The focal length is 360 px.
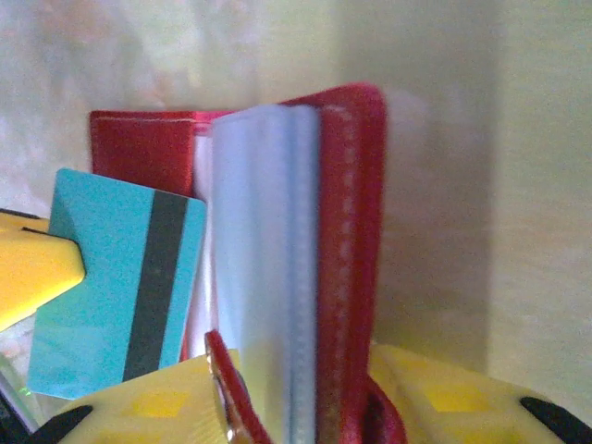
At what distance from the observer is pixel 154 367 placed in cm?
13.1

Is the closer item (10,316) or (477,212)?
(477,212)

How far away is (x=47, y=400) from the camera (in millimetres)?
260

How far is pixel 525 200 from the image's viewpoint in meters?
0.071

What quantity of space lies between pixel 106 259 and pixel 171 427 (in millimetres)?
86

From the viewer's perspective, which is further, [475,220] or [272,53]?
[272,53]

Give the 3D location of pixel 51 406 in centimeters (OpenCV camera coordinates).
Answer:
(-17.8, 13.2, 25.6)

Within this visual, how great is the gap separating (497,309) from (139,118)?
0.422 feet

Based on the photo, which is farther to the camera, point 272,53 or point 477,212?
point 272,53

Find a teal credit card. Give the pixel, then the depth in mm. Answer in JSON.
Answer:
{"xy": [116, 296], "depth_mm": 128}

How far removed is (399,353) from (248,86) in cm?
8.4

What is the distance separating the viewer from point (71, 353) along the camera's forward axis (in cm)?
13.0

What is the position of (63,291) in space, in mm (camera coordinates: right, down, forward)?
(-81, 24, 123)

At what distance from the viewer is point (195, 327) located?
0.133m

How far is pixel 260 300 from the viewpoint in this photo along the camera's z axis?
8.3cm

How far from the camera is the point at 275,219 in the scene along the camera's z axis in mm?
78

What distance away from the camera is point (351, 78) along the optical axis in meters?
0.088

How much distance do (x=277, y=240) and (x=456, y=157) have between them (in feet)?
0.140
